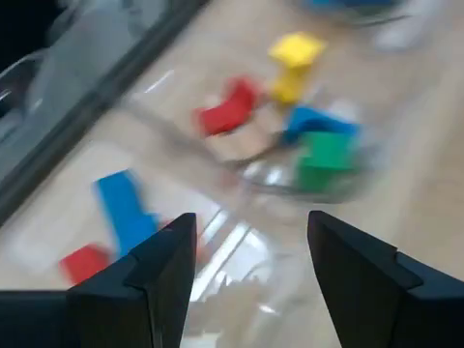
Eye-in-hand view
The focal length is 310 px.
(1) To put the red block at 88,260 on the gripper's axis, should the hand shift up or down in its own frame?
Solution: down
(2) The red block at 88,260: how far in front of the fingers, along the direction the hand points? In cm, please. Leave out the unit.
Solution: 11.7
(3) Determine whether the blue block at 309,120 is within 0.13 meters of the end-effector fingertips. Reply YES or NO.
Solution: NO
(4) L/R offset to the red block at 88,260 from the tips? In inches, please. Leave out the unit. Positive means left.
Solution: 4.7
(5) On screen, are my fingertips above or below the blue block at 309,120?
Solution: below
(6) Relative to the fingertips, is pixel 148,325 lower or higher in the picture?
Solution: lower
